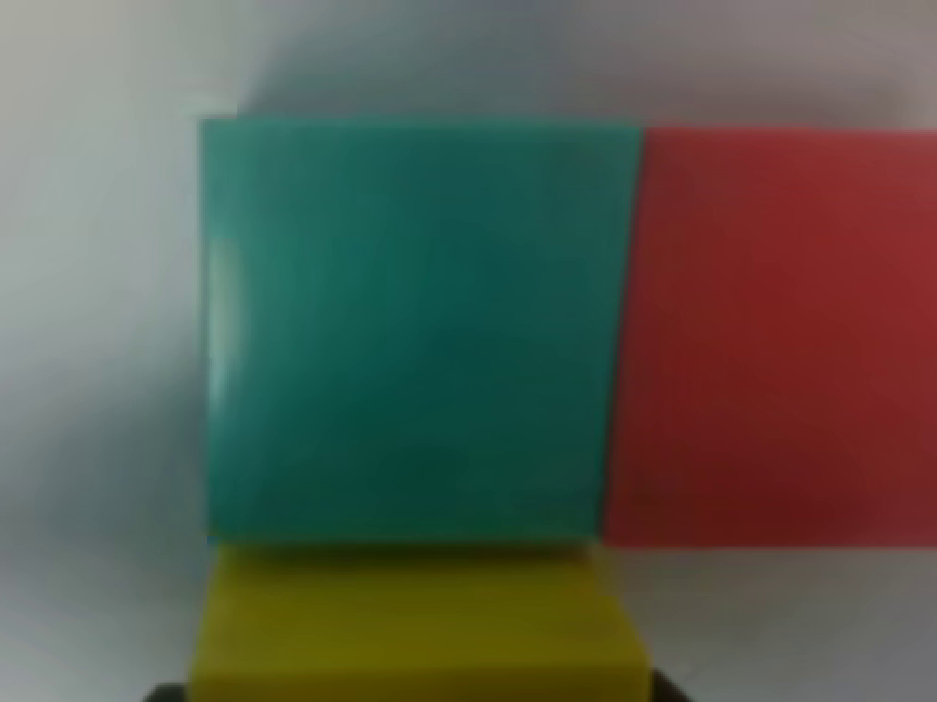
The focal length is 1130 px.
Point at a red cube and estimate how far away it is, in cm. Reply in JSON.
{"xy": [787, 336], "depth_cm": 11.4}
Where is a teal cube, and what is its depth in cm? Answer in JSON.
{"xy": [412, 336], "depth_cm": 11.2}
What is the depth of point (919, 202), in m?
0.111
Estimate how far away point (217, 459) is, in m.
0.114
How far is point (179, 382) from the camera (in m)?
0.150
